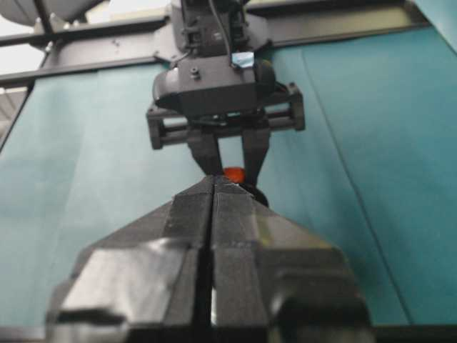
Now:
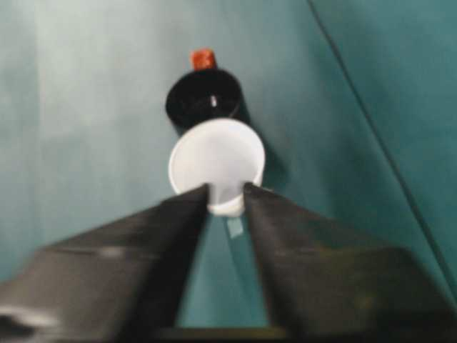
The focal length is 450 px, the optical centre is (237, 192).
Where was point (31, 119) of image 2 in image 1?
[58, 205]
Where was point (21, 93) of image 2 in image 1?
[55, 182]
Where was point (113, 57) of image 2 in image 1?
[148, 166]
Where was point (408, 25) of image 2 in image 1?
[427, 182]
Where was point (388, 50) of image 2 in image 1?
[407, 200]
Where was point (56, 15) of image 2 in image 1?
[106, 124]
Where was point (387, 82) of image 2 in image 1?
[405, 228]
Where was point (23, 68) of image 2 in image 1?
[63, 161]
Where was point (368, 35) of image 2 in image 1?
[390, 185]
